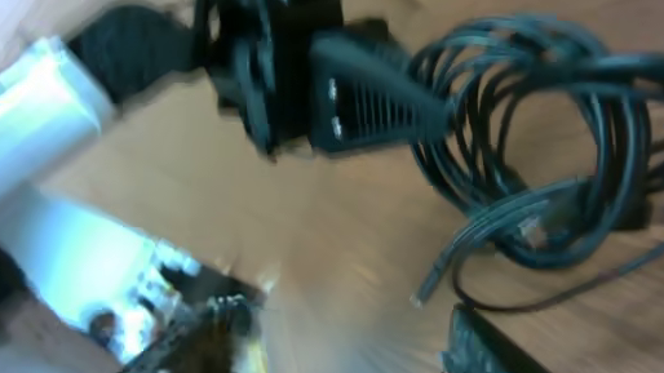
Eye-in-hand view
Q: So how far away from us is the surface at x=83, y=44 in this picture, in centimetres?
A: 26.3 cm
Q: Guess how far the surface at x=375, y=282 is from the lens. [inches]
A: 22.0 in
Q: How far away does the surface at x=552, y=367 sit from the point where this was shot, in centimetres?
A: 29.2 cm
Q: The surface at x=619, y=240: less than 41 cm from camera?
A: yep
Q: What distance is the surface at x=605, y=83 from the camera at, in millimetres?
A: 132 mm
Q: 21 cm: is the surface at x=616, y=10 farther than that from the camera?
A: yep
